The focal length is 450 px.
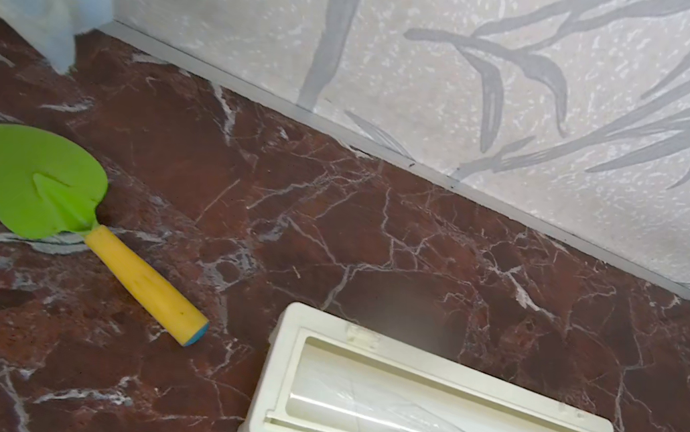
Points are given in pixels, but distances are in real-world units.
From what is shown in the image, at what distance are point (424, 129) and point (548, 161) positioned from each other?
0.525 ft

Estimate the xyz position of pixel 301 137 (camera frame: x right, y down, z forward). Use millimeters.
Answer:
(-41, -74, 501)

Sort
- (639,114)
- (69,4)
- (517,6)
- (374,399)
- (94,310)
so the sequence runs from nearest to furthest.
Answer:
(69,4) < (374,399) < (94,310) < (517,6) < (639,114)

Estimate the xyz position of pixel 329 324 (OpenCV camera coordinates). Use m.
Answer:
(-0.009, 0.078, 0.345)

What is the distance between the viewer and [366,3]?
42.8cm

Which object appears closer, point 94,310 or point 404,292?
point 94,310

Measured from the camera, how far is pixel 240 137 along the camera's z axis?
47.6cm

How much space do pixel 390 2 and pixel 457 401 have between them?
0.33m

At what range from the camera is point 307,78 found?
512 mm

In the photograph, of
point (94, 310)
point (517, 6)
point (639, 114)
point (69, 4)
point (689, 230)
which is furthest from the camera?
point (689, 230)

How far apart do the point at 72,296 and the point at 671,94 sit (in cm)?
56.3

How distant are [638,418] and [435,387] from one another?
36.5 cm

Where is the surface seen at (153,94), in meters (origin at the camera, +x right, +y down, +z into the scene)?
(-0.168, -0.100, 0.463)

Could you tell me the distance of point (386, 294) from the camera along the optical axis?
0.46 m

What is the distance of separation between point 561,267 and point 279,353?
0.42m

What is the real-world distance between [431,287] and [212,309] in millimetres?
219

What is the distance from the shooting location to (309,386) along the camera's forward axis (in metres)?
0.32

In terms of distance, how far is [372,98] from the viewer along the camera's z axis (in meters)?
0.51

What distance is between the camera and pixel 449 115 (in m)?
0.51

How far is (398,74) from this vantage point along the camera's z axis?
0.48 metres

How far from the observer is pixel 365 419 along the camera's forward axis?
328mm

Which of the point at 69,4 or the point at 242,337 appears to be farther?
the point at 242,337

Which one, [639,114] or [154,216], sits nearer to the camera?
[154,216]
